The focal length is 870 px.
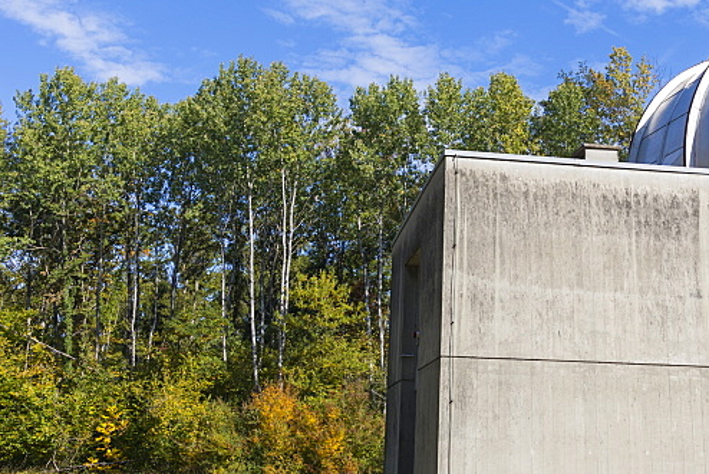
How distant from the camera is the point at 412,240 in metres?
14.7

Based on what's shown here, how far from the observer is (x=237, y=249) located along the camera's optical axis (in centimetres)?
3862

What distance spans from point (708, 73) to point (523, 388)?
24.0 feet

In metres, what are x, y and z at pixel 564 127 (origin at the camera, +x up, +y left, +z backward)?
(4.36, -8.39, -34.00)

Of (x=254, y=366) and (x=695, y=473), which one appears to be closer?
(x=695, y=473)

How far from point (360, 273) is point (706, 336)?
2747 centimetres

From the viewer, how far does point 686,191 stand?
12.0 m

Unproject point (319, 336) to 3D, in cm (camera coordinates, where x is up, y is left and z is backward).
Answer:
(-347, 116, -3182)

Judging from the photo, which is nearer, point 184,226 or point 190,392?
point 190,392

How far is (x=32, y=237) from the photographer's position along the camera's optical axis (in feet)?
120

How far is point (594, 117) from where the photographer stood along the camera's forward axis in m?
34.1

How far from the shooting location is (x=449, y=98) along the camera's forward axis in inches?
1333

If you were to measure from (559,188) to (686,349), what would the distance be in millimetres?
2755

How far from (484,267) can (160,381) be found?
72.0 ft

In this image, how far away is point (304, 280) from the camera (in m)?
32.7

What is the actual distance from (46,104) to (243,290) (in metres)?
11.0

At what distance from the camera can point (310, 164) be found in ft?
110

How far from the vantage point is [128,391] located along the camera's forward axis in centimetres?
3127

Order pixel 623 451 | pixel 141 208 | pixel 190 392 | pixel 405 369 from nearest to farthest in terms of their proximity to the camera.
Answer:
pixel 623 451
pixel 405 369
pixel 190 392
pixel 141 208

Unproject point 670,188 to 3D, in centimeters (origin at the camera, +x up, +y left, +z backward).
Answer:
(66, -448, -1196)

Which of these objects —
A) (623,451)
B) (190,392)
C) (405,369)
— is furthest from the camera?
(190,392)

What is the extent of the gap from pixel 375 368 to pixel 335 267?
7.99 metres

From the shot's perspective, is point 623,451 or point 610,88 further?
point 610,88
